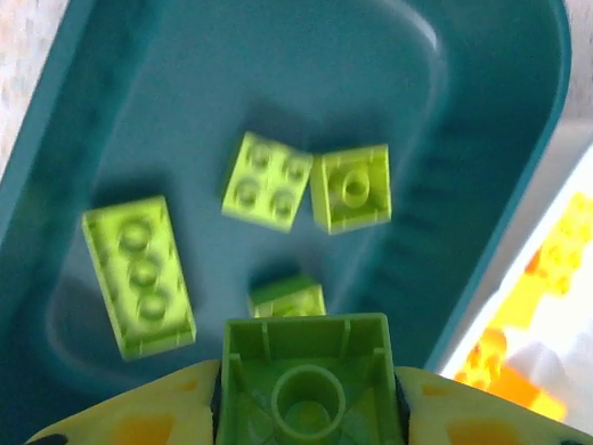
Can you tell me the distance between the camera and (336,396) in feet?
0.26

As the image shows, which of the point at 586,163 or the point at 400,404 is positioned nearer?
the point at 400,404

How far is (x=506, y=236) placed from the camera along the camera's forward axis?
0.20m

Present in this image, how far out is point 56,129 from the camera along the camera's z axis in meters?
0.13

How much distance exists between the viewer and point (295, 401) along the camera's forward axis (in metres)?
0.09

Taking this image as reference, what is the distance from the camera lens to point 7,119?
0.562ft

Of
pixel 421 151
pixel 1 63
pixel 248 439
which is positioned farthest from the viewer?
pixel 421 151

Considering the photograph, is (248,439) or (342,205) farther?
(342,205)

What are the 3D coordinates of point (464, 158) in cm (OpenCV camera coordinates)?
(7.7, -3.0, 20.2)

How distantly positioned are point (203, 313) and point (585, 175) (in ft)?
0.59

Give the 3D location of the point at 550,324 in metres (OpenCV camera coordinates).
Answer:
(0.170, 0.068, 0.291)

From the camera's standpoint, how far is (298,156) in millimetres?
188

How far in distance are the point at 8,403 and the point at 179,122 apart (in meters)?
0.12

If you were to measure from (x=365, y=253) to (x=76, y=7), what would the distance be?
164 mm

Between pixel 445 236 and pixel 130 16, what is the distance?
15.4 cm

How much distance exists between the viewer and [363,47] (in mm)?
205

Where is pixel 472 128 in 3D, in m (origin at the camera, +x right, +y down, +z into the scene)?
(0.081, -0.043, 0.202)

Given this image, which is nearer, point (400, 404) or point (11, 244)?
point (400, 404)

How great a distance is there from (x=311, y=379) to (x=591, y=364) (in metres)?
0.29

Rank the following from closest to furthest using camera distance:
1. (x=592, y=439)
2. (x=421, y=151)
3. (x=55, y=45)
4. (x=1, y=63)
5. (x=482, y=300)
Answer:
(x=592, y=439) < (x=55, y=45) < (x=1, y=63) < (x=482, y=300) < (x=421, y=151)

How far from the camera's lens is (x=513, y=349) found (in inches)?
11.26

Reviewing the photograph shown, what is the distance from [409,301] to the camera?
0.20 metres

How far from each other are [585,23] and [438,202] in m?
0.14
